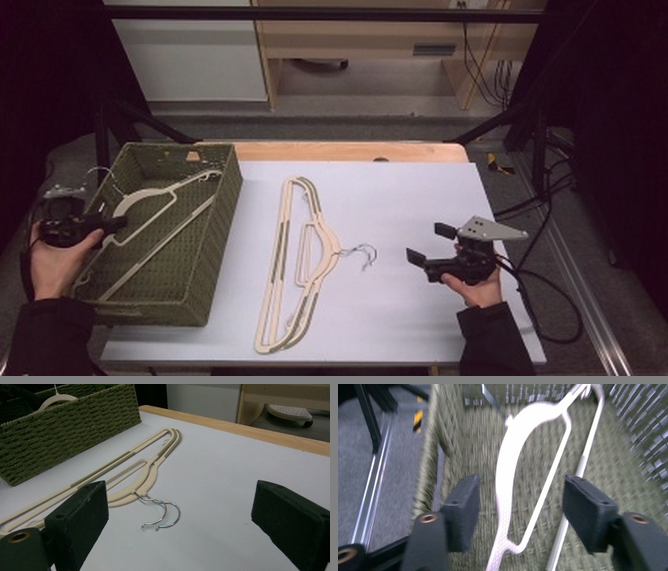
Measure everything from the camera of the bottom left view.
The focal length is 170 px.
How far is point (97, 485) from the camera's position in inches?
3.38

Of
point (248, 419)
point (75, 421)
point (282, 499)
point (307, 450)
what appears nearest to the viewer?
point (282, 499)

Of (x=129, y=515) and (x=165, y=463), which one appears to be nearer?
(x=129, y=515)

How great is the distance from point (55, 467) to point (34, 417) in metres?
0.114

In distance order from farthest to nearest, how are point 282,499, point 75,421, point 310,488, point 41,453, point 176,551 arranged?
1. point 75,421
2. point 41,453
3. point 310,488
4. point 176,551
5. point 282,499

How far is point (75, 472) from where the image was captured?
0.376 m

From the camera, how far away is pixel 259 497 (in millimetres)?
91

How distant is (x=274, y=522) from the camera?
82 mm

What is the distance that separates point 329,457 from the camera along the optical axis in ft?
0.999

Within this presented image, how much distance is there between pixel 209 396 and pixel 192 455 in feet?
4.316

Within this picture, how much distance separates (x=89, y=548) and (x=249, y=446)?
0.374 metres

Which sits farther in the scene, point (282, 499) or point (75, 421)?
point (75, 421)

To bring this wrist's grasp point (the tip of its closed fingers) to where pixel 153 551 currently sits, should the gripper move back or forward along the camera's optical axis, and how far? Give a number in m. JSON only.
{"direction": "forward", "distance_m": 0.105}

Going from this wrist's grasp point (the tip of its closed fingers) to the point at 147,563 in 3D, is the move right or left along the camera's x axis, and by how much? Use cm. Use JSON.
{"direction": "left", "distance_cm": 3.0}

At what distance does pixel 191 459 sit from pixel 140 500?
14.2 centimetres

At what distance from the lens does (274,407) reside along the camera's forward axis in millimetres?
1600

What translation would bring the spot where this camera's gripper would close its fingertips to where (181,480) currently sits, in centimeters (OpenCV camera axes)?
(2.2, 0.0, 19.8)

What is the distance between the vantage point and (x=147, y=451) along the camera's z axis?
402 mm

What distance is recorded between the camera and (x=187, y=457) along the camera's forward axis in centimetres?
36.3

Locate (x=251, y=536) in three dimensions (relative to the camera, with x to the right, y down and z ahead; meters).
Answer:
(0.111, 0.075, 0.215)

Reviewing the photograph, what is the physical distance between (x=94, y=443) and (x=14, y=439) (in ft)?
0.537

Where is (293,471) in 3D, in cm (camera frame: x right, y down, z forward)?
(22.3, -1.1, 29.1)

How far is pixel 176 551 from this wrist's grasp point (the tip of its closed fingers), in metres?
0.134

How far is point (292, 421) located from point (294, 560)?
1.980 metres

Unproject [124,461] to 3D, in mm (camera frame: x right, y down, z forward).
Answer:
(-92, -36, 383)

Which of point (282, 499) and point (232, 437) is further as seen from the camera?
point (232, 437)

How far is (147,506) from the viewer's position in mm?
276
